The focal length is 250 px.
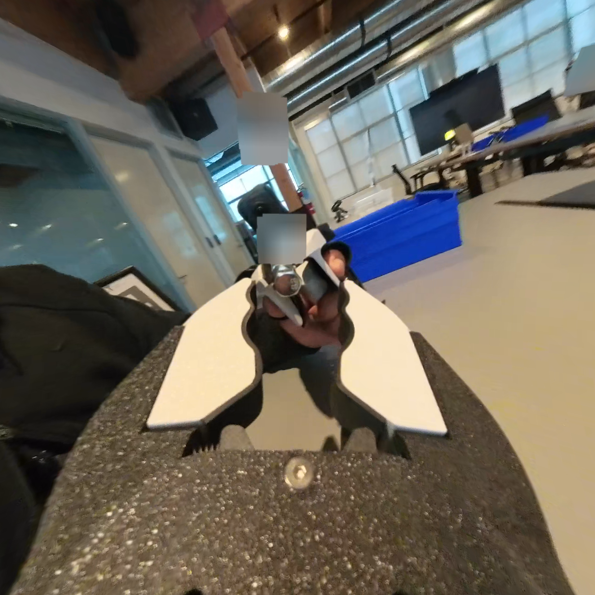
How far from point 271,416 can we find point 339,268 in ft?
0.611

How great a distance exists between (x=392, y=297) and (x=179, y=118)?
4738mm

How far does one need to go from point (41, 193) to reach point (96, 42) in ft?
6.423

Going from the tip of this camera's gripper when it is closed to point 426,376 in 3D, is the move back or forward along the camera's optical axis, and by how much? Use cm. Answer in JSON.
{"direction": "back", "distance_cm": 7.1}

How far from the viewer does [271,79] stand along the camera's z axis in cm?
394.2

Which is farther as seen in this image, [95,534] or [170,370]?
[170,370]

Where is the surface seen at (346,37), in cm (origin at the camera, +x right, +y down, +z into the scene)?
(72.5, -383.3, 368.7)

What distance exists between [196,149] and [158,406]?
16.260ft

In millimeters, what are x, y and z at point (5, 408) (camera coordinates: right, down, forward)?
(-270, 103, 230)

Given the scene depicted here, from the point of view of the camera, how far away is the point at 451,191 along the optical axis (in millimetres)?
442

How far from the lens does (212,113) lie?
402.8 centimetres

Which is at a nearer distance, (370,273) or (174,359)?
(174,359)

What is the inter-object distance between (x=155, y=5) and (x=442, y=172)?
4.233 metres

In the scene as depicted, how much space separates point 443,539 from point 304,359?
1.047ft

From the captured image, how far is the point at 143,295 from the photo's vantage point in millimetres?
890

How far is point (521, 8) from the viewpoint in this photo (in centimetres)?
422.1

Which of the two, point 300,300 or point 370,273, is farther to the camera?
point 370,273

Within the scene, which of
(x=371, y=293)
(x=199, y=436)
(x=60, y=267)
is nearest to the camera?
(x=199, y=436)

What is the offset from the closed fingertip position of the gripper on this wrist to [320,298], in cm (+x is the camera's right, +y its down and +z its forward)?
(2.3, 1.1, 9.9)

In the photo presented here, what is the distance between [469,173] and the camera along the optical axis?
325.0cm

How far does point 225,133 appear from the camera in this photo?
411.5 centimetres

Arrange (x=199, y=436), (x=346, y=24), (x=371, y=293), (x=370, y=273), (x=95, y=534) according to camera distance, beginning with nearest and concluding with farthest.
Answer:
(x=95, y=534) < (x=199, y=436) < (x=371, y=293) < (x=370, y=273) < (x=346, y=24)

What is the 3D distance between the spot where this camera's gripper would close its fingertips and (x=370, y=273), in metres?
0.401

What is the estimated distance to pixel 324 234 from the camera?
0.218 metres

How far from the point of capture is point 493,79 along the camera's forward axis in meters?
4.280

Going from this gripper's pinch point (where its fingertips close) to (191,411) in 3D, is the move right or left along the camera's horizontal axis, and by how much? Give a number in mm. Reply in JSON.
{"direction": "left", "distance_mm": 26}

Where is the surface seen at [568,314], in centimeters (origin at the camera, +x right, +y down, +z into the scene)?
(24.8, 1.5, 22.9)
